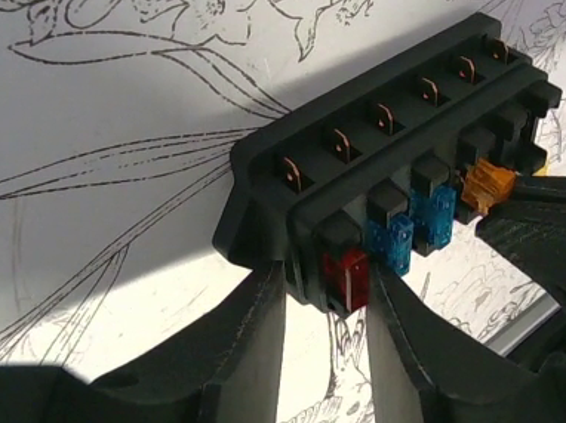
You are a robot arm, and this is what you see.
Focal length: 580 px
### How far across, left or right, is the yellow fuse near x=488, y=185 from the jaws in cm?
My estimate is 4.8 cm right.

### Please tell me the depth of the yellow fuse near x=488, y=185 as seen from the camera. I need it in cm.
15.3 cm, roughly.

